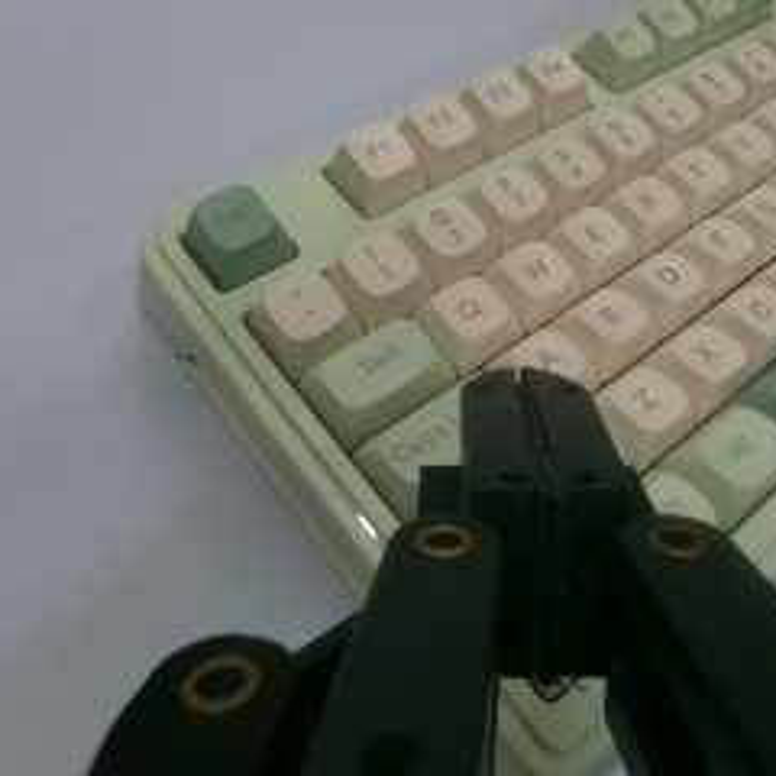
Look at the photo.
1. Please say whether the green Esc key appears left or right of the keyboard seen at column 745, row 208 in the photo.
left
2. Is the green Esc key wider than what fits between fingers that open to 40mm?
no
